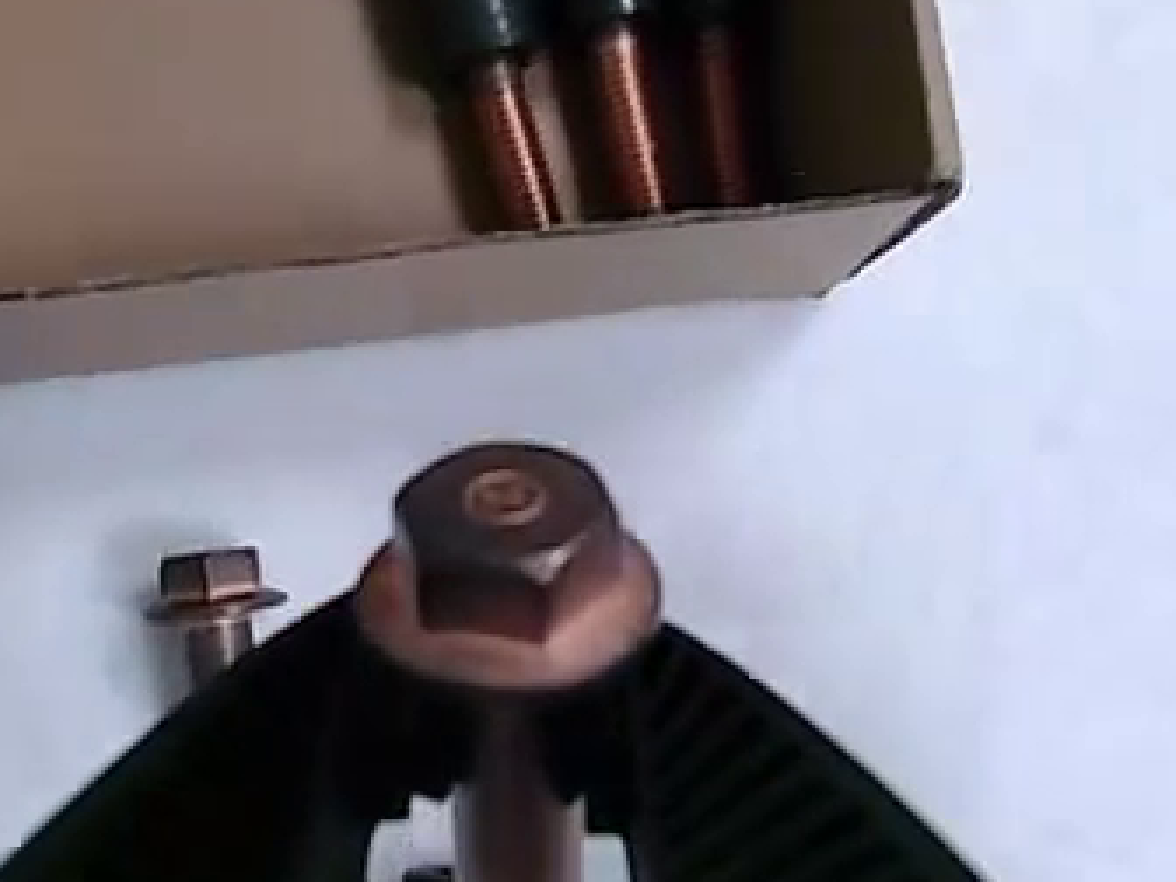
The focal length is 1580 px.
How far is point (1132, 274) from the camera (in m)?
0.289
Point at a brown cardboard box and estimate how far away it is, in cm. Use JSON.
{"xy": [96, 120], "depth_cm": 26.2}
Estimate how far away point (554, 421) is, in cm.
26.7
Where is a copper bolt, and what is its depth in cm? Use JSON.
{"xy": [211, 593], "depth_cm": 24.1}
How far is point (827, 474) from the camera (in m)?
0.272
